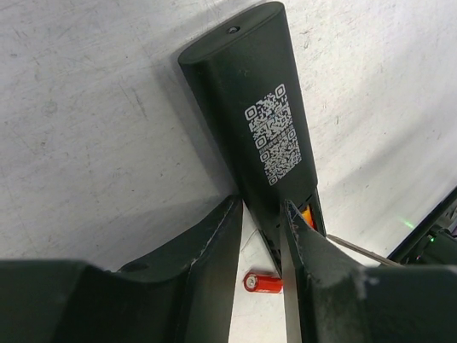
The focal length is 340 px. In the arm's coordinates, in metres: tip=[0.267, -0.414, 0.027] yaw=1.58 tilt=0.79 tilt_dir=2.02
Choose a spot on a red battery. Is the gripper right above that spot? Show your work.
Red battery: at (257, 282)
Spot straight below the gripper: (259, 205)
Error right in the image ≈ -0.001 m
Error up in the image ≈ -0.058 m
Image right, in the arm's axes = (cos(yaw), sin(yaw)) = (cos(1.58), sin(1.58)) = (-0.009, 1.000)
Image up, in the arm's axes = (-sin(yaw), cos(yaw)) = (-1.000, -0.009)
Move = error right × image right + error up × image up = -0.001 × (-0.009, 1.000) + (-0.058) × (-1.000, -0.009) = (0.058, 0.000) m
New position = tip + move = (0.267, -0.414) + (0.058, 0.000) = (0.325, -0.414) m
Length of the move = √(0.058² + 0.000²) = 0.058 m
Lined up (within 0.02 m)? 0.058 ≥ 0.02, so no
